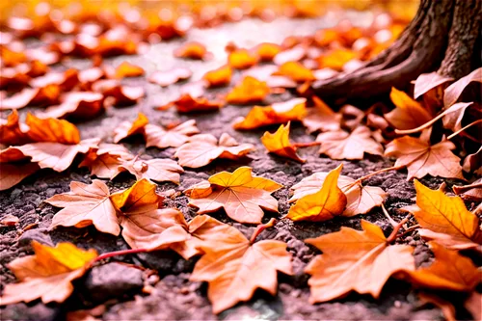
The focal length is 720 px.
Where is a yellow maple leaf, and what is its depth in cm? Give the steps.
Pixel: (321, 201)
Edges: (293, 220), (342, 167)
Size in the image = sqrt((342 - 293)^2 + (220 - 167)^2) = 72 px
True size ≈ 6.5 cm
Distance from the camera = focal length * true size / size in the image = 720 * 6.5 / 72 = 65.0 cm
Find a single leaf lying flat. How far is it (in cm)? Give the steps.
Pixel: (355, 262)
Edges: (306, 272), (412, 248)
Size in the image = sqrt((412 - 306)^2 + (272 - 248)^2) = 109 px
True size ≈ 8.8 cm
Distance from the camera = focal length * true size / size in the image = 720 * 8.8 / 109 = 58.1 cm
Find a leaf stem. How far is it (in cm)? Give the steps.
Pixel: (371, 174)
Edges: (343, 187), (403, 166)
Size in the image = sqrt((403 - 343)^2 + (187 - 166)^2) = 64 px
True size ≈ 6.5 cm
Distance from the camera = focal length * true size / size in the image = 720 * 6.5 / 64 = 73.1 cm
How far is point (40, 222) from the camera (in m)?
0.666
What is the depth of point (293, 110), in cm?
86.2
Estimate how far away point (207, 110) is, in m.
0.933
